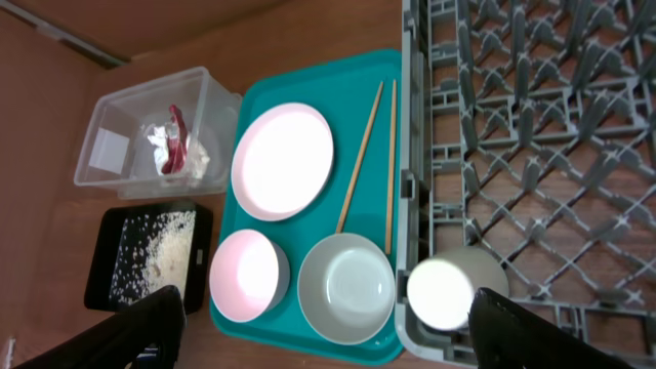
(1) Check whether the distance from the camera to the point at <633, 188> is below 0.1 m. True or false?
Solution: False
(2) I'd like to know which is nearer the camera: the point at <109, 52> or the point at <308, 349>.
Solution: The point at <308, 349>
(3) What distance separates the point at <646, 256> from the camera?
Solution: 0.290 m
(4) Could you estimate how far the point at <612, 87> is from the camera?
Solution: 0.335 m
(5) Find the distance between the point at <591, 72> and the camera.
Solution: 0.319 m
